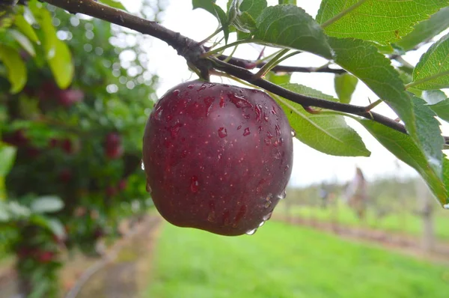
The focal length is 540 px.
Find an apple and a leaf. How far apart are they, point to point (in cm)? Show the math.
Apple: at (216, 157), depth: about 27.0 cm
Leaf: at (391, 93), depth: about 22.6 cm
Gap in the image plane: about 7.9 cm
Depth gap = 27.0 - 22.6 = 4.4 cm
Straight-line distance = sqrt(gap in the image plane^2 + depth gap^2) = sqrt(7.9^2 + 4.4^2) = 9.0 cm
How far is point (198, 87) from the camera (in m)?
0.28
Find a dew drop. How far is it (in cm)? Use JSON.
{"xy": [239, 101], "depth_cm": 27.8}
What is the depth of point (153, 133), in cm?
28.2
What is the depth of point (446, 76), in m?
0.27
